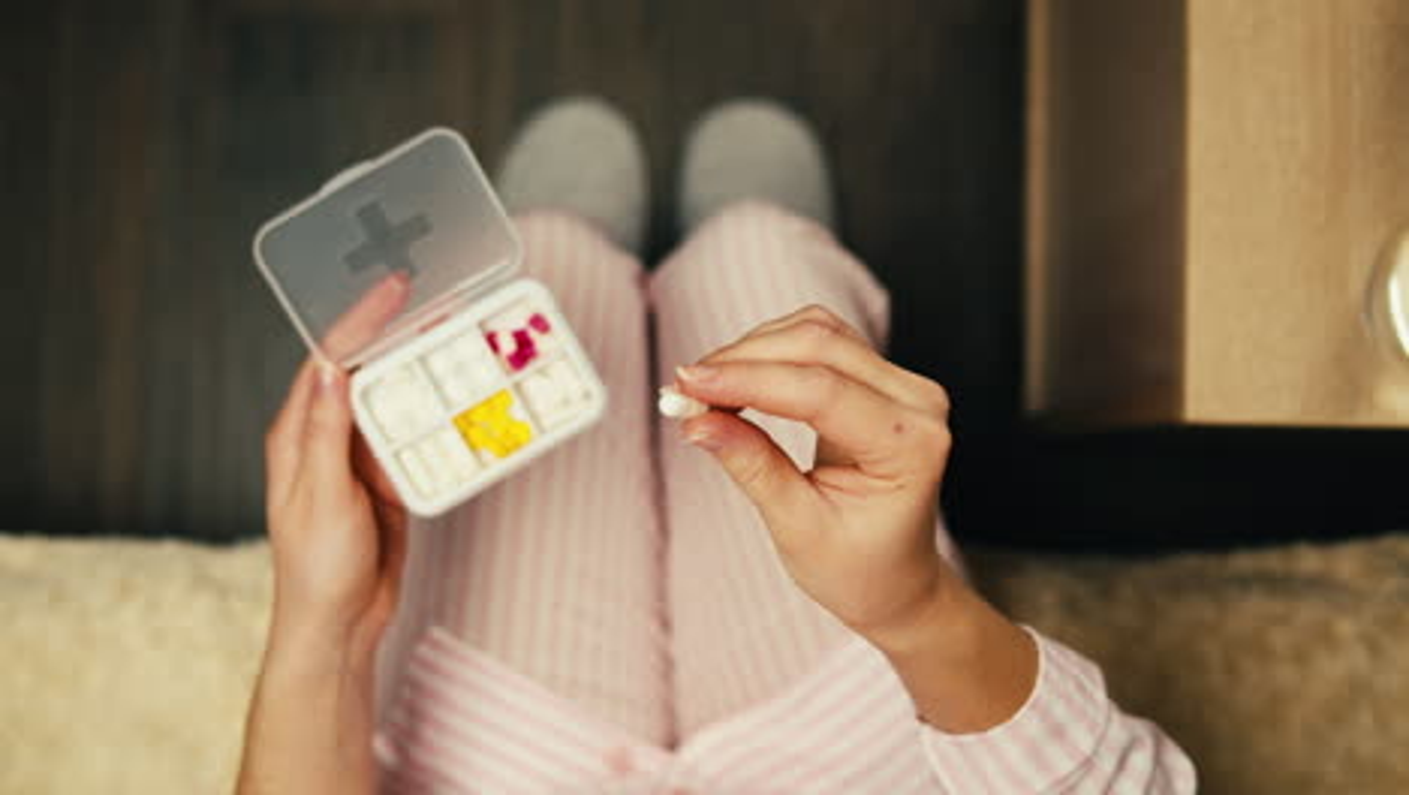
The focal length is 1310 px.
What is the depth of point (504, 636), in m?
0.44
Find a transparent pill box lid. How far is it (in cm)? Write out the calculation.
Pixel: (383, 245)
Endpoints: (284, 305), (492, 191)
Span in the image = √((492 - 284)² + (305 - 191)²) = 237 px
Real span ≈ 7.5 cm
Depth = focal length × real span / span in the image = 1310 × 7.5 / 237 = 41.5 cm
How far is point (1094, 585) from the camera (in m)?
0.51
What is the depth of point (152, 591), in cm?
52.0
